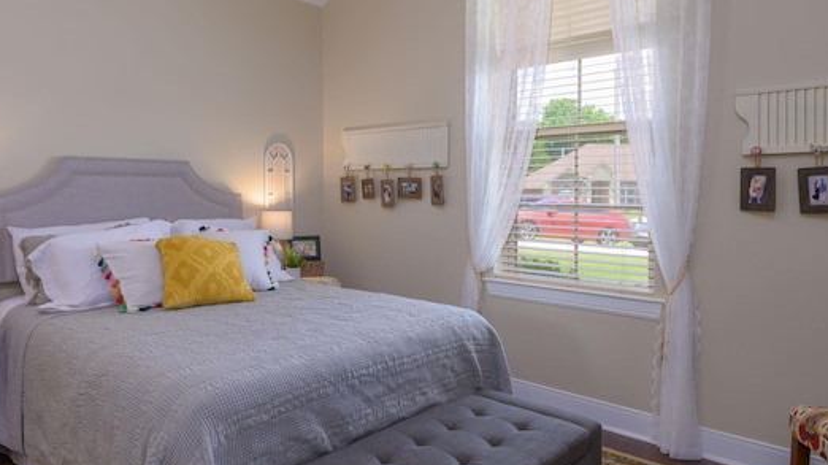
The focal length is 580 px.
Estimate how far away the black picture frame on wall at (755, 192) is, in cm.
251.2
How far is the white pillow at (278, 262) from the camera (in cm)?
345.5
